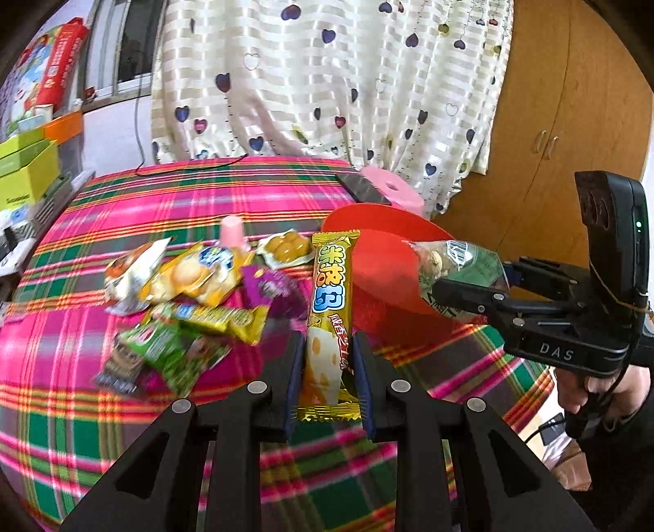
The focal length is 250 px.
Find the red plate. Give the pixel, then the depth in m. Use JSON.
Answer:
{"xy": [376, 229], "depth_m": 0.396}

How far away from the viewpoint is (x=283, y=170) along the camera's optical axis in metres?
0.566

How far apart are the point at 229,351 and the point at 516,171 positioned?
3.540 feet

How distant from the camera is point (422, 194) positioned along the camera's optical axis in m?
0.947

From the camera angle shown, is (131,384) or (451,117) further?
(451,117)

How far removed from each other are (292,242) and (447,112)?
84.8 centimetres

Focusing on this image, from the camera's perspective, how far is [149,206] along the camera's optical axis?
1.170ft

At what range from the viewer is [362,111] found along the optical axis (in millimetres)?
731

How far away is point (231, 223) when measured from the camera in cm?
29.1

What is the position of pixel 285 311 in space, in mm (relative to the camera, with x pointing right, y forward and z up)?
(-39, 245, -36)

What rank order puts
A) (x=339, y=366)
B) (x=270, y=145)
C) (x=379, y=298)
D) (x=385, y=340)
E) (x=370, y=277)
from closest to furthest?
(x=339, y=366) → (x=379, y=298) → (x=385, y=340) → (x=370, y=277) → (x=270, y=145)

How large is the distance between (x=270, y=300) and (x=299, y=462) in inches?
5.40

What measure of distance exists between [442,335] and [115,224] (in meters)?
0.503

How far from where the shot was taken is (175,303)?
199 mm

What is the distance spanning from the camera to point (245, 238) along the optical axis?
0.321 meters

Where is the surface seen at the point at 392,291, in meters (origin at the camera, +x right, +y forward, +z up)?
(0.082, 0.300, -0.021)

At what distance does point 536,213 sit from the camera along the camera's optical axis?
66.7cm

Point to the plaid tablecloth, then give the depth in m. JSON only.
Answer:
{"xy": [164, 197], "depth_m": 0.387}

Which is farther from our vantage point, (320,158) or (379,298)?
(320,158)

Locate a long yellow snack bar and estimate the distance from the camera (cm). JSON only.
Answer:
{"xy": [333, 299], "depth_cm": 12.8}

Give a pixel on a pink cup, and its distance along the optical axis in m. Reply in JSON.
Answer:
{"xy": [232, 231], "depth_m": 0.291}
